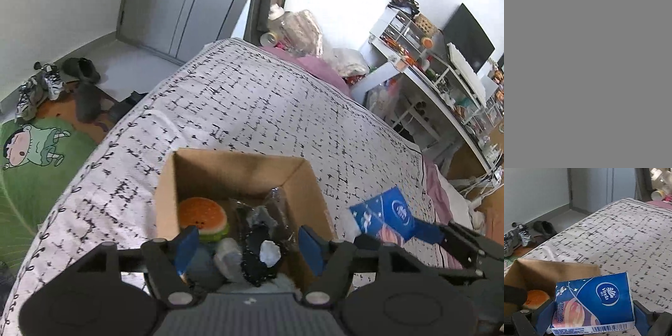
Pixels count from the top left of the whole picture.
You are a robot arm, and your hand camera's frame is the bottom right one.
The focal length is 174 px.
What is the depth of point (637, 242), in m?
0.475
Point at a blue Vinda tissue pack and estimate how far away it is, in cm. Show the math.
Location: (594, 303)
Edge pixels: (555, 310), (632, 300)
Size in pixels = sqrt((632 - 555)**2 + (310 - 300)**2) = 78 px
Actual size ~ 6.0 cm
Distance from the camera = focal length * actual size / size in pixels = 174 * 6.0 / 78 = 13.4 cm
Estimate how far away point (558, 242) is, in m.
0.471
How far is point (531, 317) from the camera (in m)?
0.098
